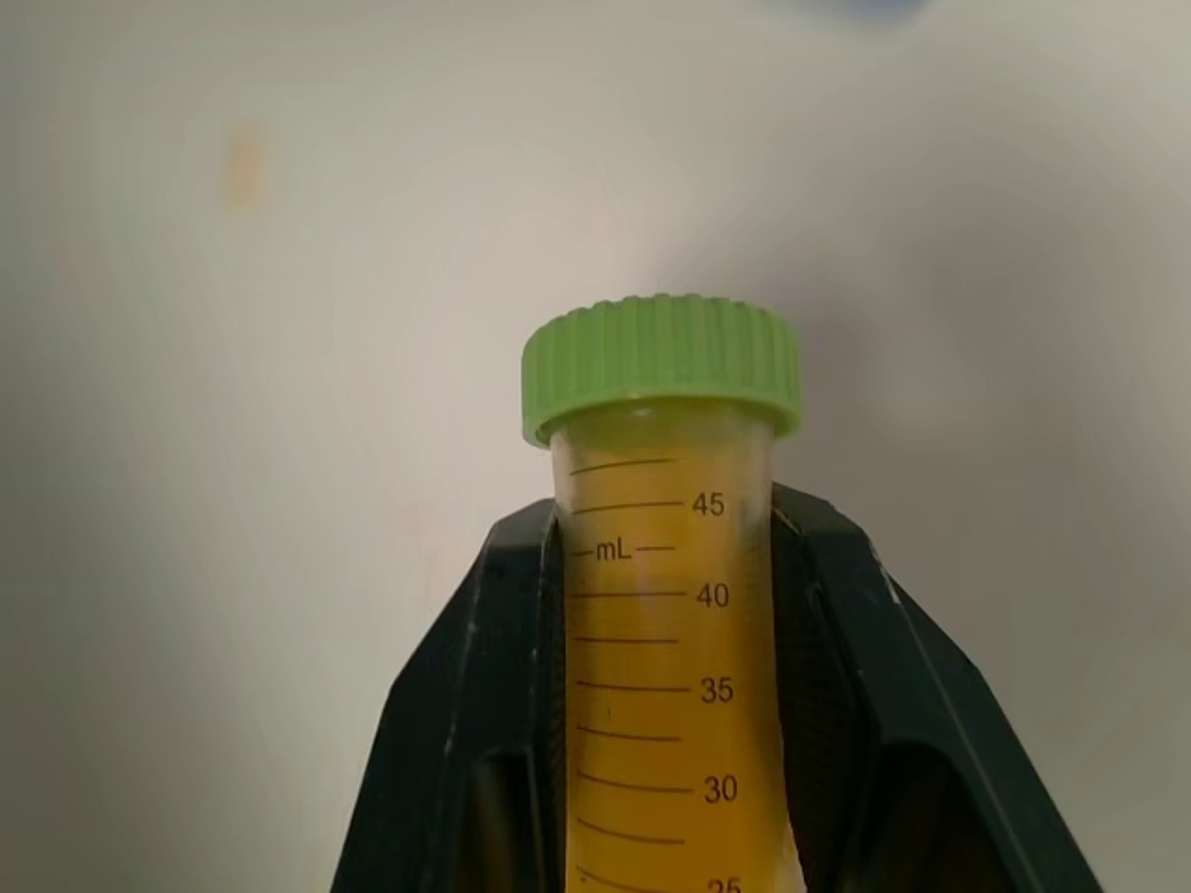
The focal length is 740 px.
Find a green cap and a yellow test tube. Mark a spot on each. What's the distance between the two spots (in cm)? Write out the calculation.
Green cap: at (635, 348), depth ≈ 8.0 cm
Yellow test tube: at (659, 399), depth ≈ 8.0 cm
Offset across the image ≈ 0.6 cm
Depth offset = 8.0 - 8.0 = 0.0 cm
Straight-line distance = √(offset across the image² + depth offset²) = √(0.6² + 0.0²) = 0.6 cm
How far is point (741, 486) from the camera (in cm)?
8.3
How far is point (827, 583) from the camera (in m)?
0.072
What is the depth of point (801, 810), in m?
0.075
